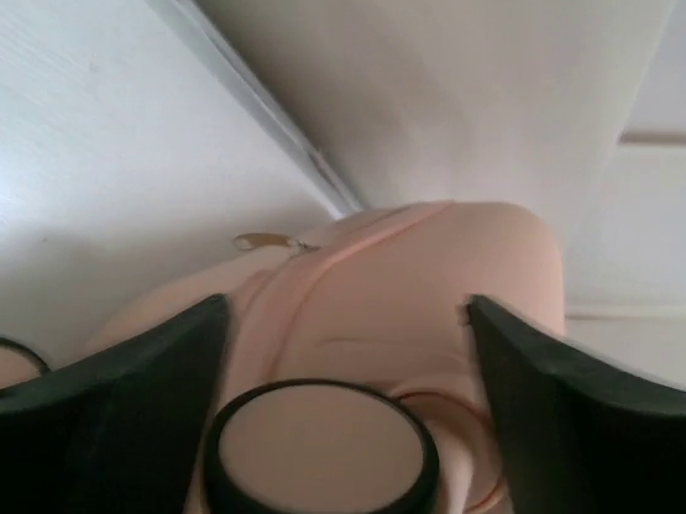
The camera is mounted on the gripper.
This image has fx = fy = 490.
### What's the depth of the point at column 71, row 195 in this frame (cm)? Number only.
25.3

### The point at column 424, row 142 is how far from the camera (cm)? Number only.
48.8

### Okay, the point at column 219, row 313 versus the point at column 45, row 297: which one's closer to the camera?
point at column 219, row 313

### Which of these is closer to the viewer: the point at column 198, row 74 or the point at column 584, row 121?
point at column 198, row 74

